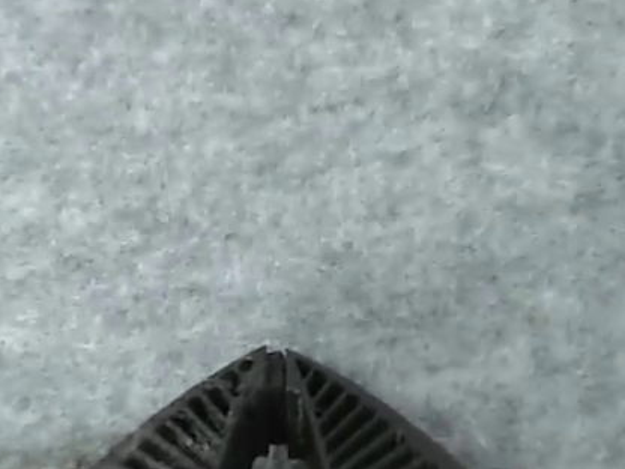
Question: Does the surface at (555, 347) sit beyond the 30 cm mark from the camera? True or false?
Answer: False

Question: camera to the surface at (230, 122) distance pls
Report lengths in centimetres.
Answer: ~12.9 cm

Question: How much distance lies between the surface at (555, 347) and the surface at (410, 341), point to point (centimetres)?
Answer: ~2.5 cm

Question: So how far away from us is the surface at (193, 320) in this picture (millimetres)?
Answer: ~127 mm

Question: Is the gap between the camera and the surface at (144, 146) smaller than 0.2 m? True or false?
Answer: True

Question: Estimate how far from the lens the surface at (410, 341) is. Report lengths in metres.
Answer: ~0.122 m

